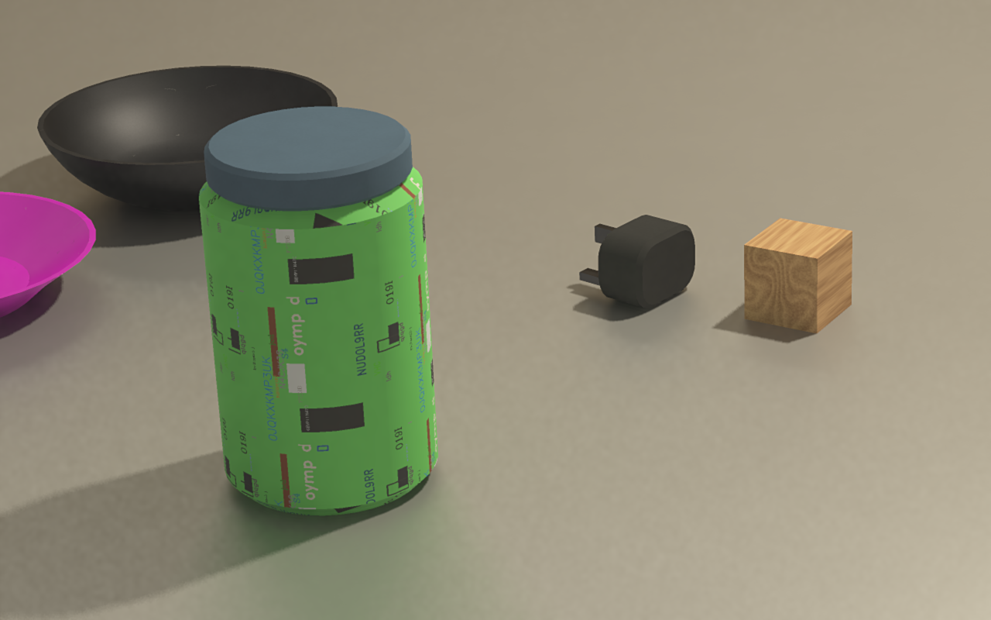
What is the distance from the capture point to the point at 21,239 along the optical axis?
4.171 ft

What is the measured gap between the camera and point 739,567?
961mm

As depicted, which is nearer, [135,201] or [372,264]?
[372,264]

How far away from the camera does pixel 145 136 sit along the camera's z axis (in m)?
1.393

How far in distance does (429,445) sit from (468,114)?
449 mm

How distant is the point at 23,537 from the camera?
1007 millimetres

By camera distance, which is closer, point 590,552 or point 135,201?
point 590,552

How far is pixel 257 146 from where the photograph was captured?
0.985m

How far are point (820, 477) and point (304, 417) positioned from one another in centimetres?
20.6

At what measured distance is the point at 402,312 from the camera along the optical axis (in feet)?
3.248

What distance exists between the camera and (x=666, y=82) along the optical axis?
58.28 inches

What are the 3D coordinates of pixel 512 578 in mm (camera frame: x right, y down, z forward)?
(6, 100, 961)

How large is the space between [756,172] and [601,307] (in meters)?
0.188

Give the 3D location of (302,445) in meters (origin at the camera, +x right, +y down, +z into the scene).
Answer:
(-0.074, 0.052, 0.995)

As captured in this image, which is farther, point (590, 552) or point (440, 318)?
point (440, 318)

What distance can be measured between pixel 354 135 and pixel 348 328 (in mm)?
76

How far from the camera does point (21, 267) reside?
49.33 inches

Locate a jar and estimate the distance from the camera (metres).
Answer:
(319,309), 0.972 metres

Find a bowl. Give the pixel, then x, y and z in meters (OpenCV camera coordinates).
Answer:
[163,127], at (-0.180, -0.099, 1.400)
